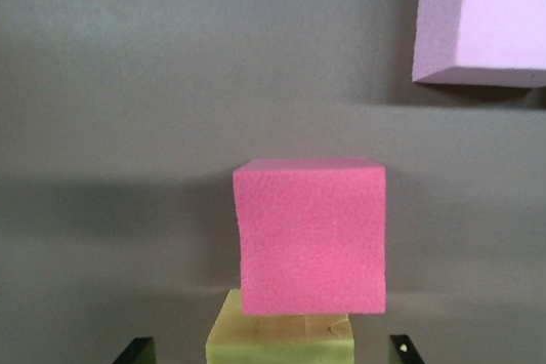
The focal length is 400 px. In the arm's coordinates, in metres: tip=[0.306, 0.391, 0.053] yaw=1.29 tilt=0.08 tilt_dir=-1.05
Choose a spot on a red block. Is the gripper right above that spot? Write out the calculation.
Red block: pixel (309, 238)
Going straight down, the gripper lands at: (273, 341)
Offset right in the image ~ 0.015 m
Offset up in the image ~ 0.044 m
Image right, in the arm's axes = (cos(yaw), sin(yaw)) = (cos(1.29), sin(1.29)) = (0.277, 0.961)
Image up, in the arm's axes = (-sin(yaw), cos(yaw)) = (-0.961, 0.277)
Move = offset right * image right + offset up * image up = 0.015 * (0.277, 0.961) + 0.044 * (-0.961, 0.277) = (-0.038, 0.027) m
New position = tip + move = (0.306, 0.391) + (-0.038, 0.027) = (0.268, 0.418) m
Distance to move = sqrt((-0.038)**2 + 0.027**2) = 0.047 m
Lined up (within 0.02 m)? 0.047 >= 0.02, so no
